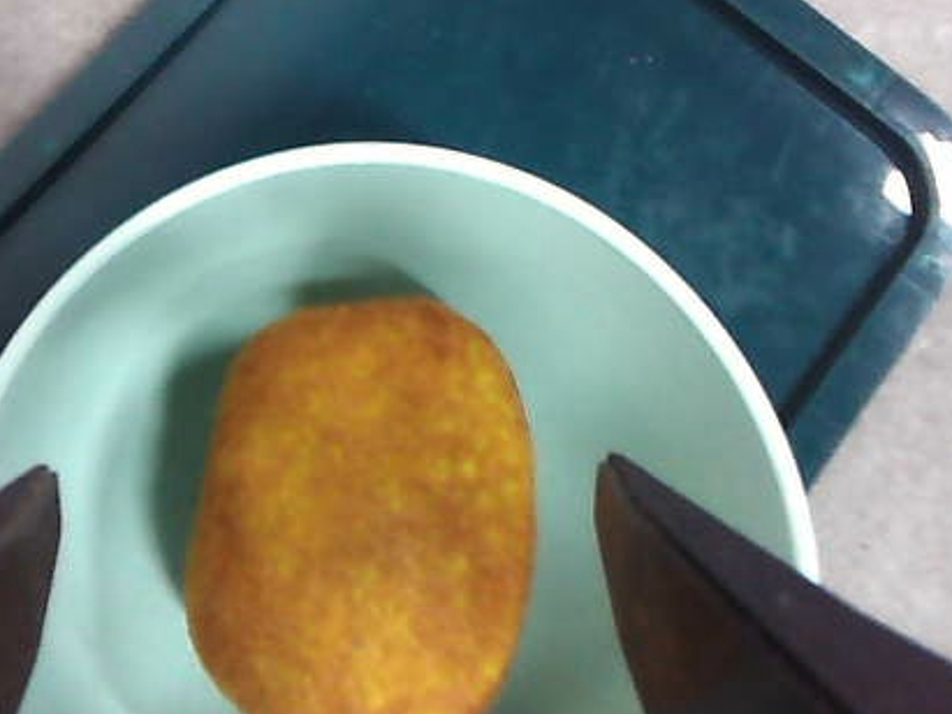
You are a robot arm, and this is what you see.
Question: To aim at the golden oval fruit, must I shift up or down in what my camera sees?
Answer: down

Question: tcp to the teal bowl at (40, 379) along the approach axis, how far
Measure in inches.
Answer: ~1.3 inches

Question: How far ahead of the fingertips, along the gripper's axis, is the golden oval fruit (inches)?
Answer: ~1.0 inches

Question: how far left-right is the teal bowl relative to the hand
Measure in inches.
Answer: left by 1.7 inches

